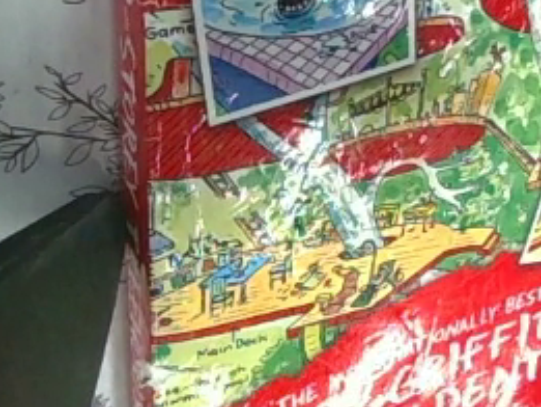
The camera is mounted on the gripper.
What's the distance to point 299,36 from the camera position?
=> Approximately 137mm.
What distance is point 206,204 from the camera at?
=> Depth: 145mm.
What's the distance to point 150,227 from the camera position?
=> It's 143mm away.
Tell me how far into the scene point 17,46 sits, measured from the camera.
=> Close to 136mm.
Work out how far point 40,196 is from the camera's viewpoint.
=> Depth: 150mm.
